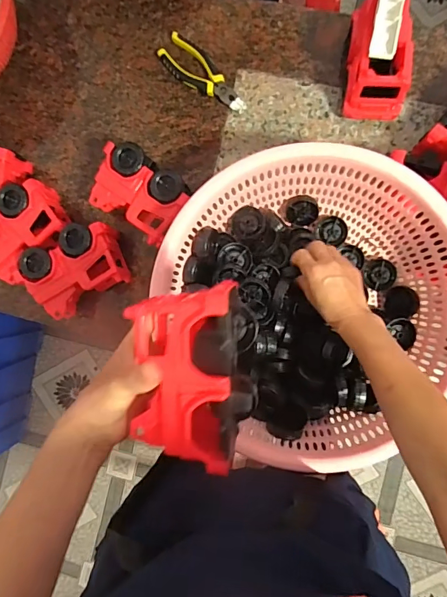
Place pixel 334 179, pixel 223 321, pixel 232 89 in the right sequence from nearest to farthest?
pixel 223 321, pixel 334 179, pixel 232 89

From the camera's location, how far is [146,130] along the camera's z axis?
2.227 feet

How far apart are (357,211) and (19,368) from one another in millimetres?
1087

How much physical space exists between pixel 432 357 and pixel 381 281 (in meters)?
0.128

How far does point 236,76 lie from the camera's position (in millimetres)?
667

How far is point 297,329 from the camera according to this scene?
58.5 cm

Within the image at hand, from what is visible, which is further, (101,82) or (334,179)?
(101,82)

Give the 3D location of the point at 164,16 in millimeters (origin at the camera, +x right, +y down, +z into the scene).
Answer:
(-97, -460, 681)

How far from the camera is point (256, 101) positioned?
662 mm

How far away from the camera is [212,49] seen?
66.9 centimetres

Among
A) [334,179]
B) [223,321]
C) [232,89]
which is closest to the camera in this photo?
[223,321]

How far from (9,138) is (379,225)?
2.043ft

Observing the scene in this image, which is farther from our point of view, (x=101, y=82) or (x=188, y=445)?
(x=101, y=82)

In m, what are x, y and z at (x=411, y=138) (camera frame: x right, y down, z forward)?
(0.282, -0.239, 0.626)

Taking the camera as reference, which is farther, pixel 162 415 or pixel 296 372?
pixel 296 372

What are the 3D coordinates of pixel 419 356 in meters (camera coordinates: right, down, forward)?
(0.264, 0.078, 0.561)

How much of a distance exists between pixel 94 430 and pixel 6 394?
0.992 metres

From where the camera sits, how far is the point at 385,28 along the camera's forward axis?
52.4 cm

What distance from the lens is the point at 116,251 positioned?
0.658 m

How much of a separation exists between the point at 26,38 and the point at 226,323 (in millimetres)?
688

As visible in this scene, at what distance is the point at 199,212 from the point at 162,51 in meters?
0.319

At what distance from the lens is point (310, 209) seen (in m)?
0.615

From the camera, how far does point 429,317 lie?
1.859 feet
